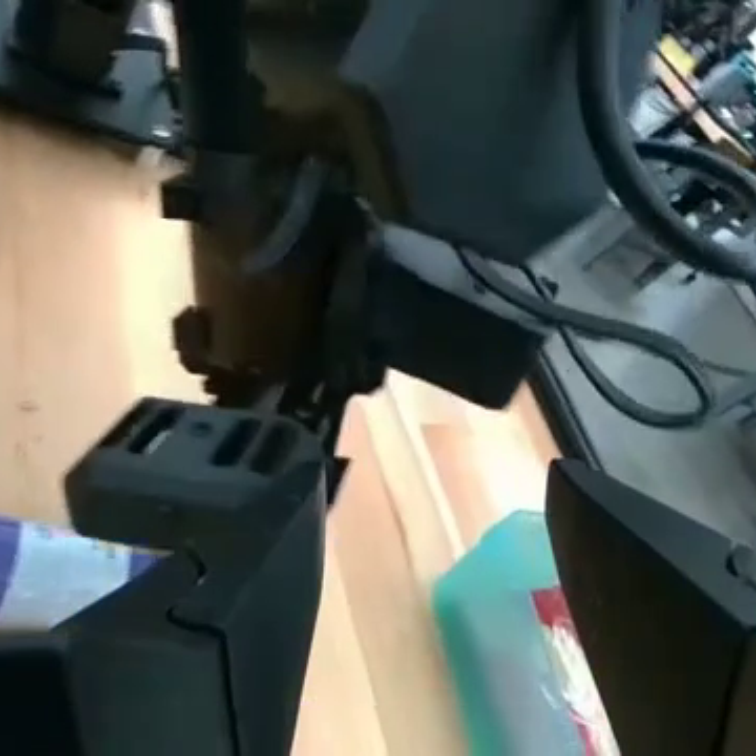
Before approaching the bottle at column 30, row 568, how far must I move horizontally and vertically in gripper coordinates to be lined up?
12.6 cm left and 8.2 cm down
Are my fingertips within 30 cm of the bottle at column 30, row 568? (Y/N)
Y
